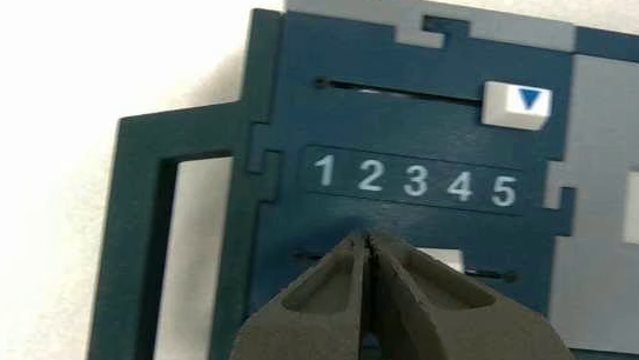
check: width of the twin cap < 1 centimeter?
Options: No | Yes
No

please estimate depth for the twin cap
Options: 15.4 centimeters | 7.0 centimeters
15.4 centimeters

